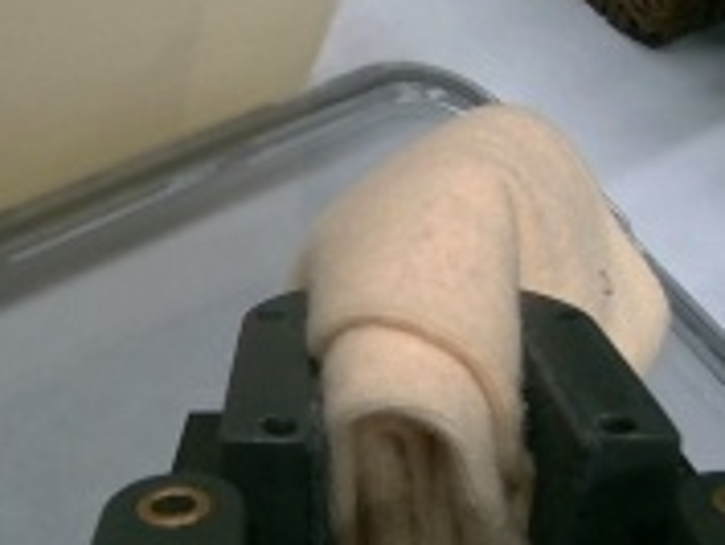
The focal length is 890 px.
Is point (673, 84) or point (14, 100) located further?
point (673, 84)

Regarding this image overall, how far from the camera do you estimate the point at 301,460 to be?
7.0 centimetres

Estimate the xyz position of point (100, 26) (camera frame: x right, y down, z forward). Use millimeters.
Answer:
(-49, -45, 165)

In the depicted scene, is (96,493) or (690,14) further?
(690,14)

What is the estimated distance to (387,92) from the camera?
24.7 cm

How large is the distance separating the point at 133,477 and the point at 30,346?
0.116 ft

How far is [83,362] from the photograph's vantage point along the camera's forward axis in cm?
18.0

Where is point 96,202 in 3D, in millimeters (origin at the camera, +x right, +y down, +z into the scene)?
(-61, -16, 200)

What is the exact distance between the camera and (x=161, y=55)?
7.24 inches

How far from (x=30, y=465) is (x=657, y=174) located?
0.186m

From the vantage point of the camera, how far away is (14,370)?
6.89 inches

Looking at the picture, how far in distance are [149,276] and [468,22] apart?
13.6 cm

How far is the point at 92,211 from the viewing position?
19.9 centimetres

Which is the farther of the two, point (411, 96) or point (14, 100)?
point (411, 96)

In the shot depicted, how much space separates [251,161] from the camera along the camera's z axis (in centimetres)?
22.1

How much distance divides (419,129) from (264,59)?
2.04 inches

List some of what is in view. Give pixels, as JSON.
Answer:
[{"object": "rolled beige cloth", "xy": [432, 420]}]

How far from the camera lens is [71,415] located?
0.173 m
